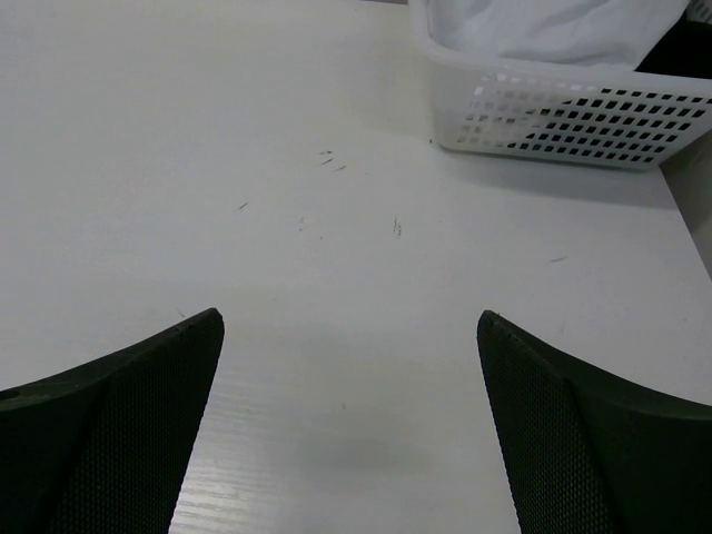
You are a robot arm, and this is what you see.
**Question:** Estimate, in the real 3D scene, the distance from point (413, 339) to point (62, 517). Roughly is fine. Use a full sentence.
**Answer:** In the real scene, point (413, 339) and point (62, 517) are separated by 8 inches, point to point.

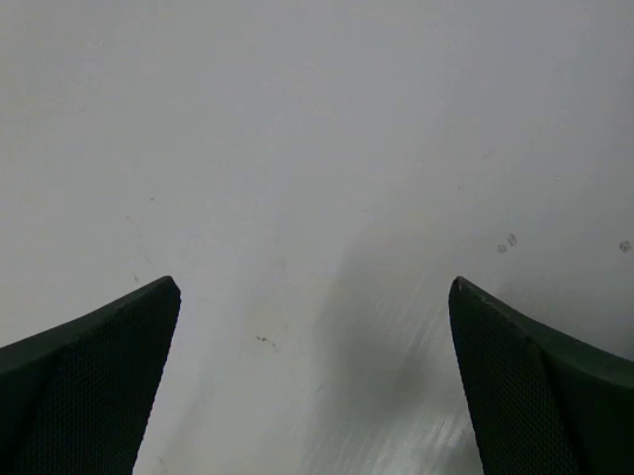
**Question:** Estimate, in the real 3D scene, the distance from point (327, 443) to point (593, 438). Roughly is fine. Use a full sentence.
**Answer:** In the real scene, point (327, 443) and point (593, 438) are separated by 6 inches, point to point.

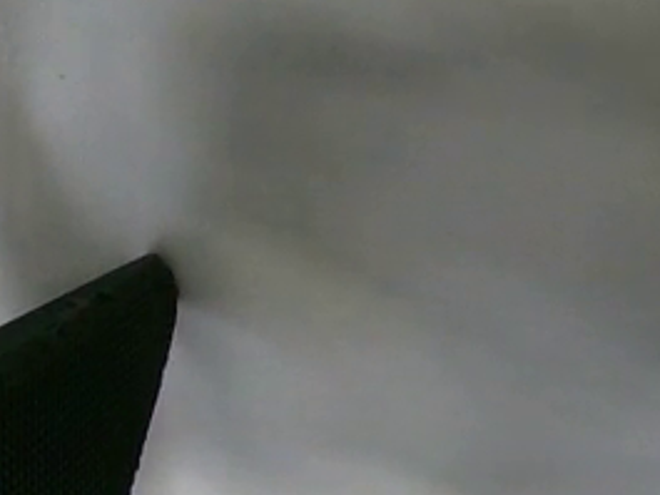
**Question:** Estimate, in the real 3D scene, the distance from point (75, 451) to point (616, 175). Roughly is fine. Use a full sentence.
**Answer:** In the real scene, point (75, 451) and point (616, 175) are separated by 3 inches, point to point.

